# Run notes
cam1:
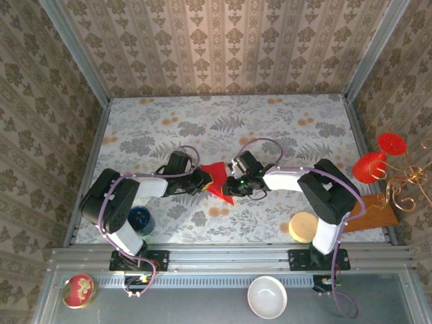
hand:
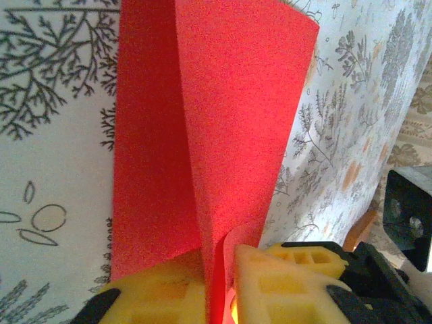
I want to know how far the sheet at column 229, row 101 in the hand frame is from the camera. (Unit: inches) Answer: 4 inches.
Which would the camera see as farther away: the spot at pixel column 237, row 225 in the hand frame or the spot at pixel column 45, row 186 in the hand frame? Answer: The spot at pixel column 237, row 225 in the hand frame.
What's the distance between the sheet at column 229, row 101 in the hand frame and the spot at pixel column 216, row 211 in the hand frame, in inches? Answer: 2 inches.
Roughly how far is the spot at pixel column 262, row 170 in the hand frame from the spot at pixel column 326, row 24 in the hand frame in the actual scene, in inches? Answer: 3 inches.
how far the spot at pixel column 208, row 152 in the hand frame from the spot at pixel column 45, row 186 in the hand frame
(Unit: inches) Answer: 2 inches.
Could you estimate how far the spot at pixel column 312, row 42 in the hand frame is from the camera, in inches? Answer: 5 inches.
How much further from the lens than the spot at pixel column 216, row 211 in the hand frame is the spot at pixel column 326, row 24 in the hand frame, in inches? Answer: 1 inch.
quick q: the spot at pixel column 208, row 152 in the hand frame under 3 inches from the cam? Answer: No.
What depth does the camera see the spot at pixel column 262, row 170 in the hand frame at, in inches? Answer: 5 inches.
